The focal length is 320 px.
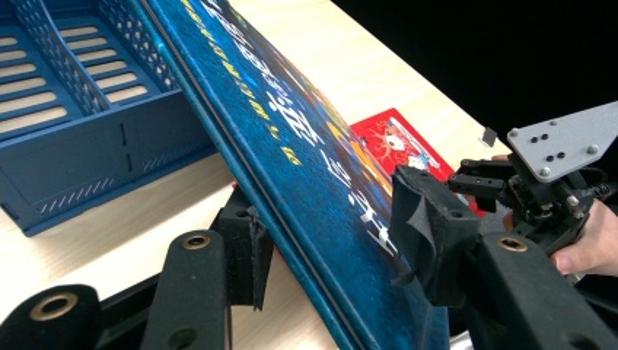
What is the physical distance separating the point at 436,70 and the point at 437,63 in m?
0.03

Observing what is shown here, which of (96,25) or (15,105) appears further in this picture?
(96,25)

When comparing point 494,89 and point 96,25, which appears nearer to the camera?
point 96,25

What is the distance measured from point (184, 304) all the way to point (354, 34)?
0.62 m

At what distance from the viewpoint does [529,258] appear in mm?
65

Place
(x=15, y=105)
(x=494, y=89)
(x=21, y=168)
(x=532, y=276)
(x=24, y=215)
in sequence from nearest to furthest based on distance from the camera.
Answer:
(x=532, y=276) → (x=21, y=168) → (x=24, y=215) → (x=15, y=105) → (x=494, y=89)

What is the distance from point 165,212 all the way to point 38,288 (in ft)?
0.33

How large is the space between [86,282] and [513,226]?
35.2cm

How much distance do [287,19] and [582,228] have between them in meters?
0.50

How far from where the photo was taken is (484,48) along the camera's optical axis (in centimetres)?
109.9

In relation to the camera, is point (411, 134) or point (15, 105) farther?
point (411, 134)

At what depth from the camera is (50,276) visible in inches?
9.19

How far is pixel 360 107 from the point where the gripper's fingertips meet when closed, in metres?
0.38

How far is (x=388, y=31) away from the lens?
1364mm

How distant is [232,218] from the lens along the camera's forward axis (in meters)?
0.08

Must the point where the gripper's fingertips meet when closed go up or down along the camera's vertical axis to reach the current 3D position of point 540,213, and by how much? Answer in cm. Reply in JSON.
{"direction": "down", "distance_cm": 2.4}

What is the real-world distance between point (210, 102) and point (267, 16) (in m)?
0.51

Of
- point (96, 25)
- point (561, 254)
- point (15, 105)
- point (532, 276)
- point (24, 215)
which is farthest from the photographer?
point (96, 25)

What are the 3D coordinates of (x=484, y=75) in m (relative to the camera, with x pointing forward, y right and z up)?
(1.136, 0.637, 0.360)

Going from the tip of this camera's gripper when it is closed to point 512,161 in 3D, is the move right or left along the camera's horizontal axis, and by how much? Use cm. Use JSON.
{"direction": "right", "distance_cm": 15.6}

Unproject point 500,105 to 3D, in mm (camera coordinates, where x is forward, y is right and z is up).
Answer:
(1132, 692, 249)

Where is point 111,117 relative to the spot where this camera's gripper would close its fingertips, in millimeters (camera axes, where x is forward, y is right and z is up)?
(107, -148, 48)

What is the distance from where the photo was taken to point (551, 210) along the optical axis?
24.9cm

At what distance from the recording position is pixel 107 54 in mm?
376

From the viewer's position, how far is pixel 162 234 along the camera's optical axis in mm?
276

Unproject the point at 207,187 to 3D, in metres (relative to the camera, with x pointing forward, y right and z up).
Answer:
(0.316, -0.101, -0.013)

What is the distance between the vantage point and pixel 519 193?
271 millimetres
